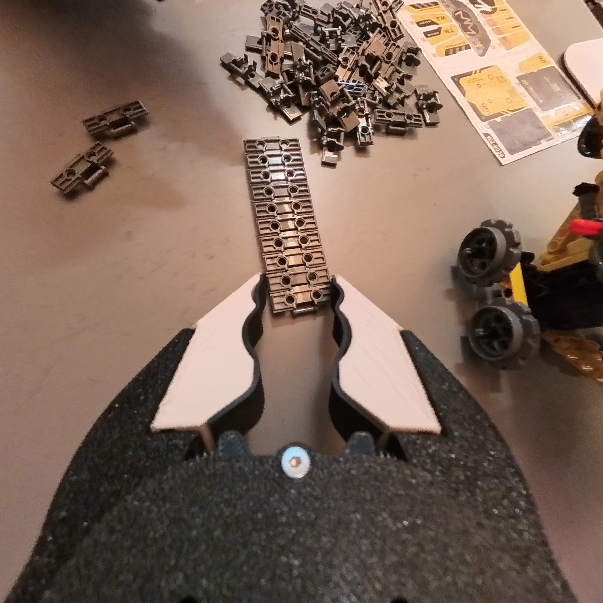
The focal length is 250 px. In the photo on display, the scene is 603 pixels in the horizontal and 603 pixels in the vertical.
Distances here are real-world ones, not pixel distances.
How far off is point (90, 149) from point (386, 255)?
0.642 ft

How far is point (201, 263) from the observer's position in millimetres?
154

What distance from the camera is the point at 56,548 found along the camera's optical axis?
0.144ft

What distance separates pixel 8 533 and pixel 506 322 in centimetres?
25.9

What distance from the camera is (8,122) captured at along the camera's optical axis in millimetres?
159

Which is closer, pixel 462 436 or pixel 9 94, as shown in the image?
pixel 462 436

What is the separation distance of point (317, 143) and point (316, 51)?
0.229 feet

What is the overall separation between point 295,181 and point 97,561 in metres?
0.179

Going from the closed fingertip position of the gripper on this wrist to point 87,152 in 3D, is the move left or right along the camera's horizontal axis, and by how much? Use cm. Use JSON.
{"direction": "left", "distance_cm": 12.9}

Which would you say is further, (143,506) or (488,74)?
(488,74)

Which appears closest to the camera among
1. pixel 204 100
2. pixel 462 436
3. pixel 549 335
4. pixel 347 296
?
pixel 462 436

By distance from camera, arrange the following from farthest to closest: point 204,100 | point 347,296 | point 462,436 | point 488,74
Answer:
point 488,74 → point 204,100 → point 347,296 → point 462,436

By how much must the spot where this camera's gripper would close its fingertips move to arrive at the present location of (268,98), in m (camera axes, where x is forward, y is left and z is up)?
(0.032, 0.024, 0.134)

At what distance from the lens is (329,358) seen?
14.9cm

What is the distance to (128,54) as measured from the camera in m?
0.183

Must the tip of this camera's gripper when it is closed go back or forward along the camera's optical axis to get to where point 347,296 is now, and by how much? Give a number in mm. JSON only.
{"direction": "back", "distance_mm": 38}

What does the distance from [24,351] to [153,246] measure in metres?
0.083

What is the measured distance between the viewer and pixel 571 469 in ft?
0.494

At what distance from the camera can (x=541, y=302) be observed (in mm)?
146

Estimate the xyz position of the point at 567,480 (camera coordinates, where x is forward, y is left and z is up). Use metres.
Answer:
(0.149, -0.156, -0.105)

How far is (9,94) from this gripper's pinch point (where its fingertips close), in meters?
0.224

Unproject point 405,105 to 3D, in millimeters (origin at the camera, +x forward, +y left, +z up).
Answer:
(200, -83, 155)

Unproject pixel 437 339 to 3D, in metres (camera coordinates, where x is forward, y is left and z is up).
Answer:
(0.161, -0.086, -0.024)

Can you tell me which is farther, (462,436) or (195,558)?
(462,436)

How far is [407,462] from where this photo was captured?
5.6 cm

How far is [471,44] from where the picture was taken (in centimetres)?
23.3

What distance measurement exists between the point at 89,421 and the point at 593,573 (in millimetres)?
280
